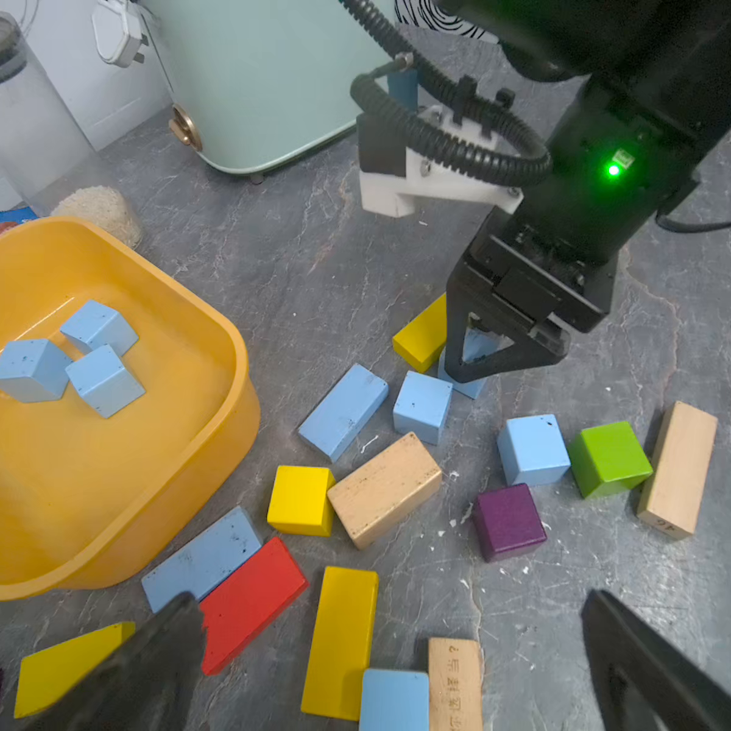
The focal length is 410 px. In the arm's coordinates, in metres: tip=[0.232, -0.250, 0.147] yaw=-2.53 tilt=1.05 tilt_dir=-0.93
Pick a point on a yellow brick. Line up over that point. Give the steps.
Yellow brick: at (299, 506)
Going straight down, the gripper lands at: (403, 629)
Offset right in the image ≈ -0.055 m
Offset up in the image ≈ 0.053 m
Image right, in the arm's axes = (cos(yaw), sin(yaw)) = (cos(-2.53), sin(-2.53)) = (-0.819, -0.574)
Image up, in the arm's axes = (-sin(yaw), cos(yaw)) = (0.574, -0.819)
Move = offset right × image right + offset up × image up = -0.055 × (-0.819, -0.574) + 0.053 × (0.574, -0.819) = (0.075, -0.012) m
Goal = tip + move = (0.232, -0.250) + (0.075, -0.012) = (0.307, -0.262) m
Distance to move = √(0.075² + (-0.012)²) = 0.076 m
Lined up before moving (within 0.02 m)? 0.076 ≥ 0.02, so no
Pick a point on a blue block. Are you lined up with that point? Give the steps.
Blue block: at (356, 397)
Going straight down, the gripper lands at: (403, 629)
Offset right in the image ≈ -0.030 m
Offset up in the image ≈ 0.123 m
Image right, in the arm's axes = (cos(yaw), sin(yaw)) = (cos(-2.53), sin(-2.53)) = (-0.819, -0.574)
Image up, in the arm's axes = (-sin(yaw), cos(yaw)) = (0.574, -0.819)
Move = offset right × image right + offset up × image up = -0.030 × (-0.819, -0.574) + 0.123 × (0.574, -0.819) = (0.095, -0.084) m
Goal = tip + move = (0.232, -0.250) + (0.095, -0.084) = (0.327, -0.334) m
Distance to move = √(0.095² + (-0.084)²) = 0.127 m
Lined up (within 0.02 m)? 0.127 ≥ 0.02, so no
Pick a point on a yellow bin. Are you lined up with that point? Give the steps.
Yellow bin: at (43, 496)
Going straight down, the gripper lands at: (403, 629)
Offset right in the image ≈ -0.228 m
Offset up in the image ≈ 0.069 m
Image right, in the arm's axes = (cos(yaw), sin(yaw)) = (cos(-2.53), sin(-2.53)) = (-0.819, -0.574)
Image up, in the arm's axes = (-sin(yaw), cos(yaw)) = (0.574, -0.819)
Move = offset right × image right + offset up × image up = -0.228 × (-0.819, -0.574) + 0.069 × (0.574, -0.819) = (0.226, 0.074) m
Goal = tip + move = (0.232, -0.250) + (0.226, 0.074) = (0.458, -0.176) m
Distance to move = √(0.226² + 0.074²) = 0.238 m
Lined up (within 0.02 m)? 0.238 ≥ 0.02, so no
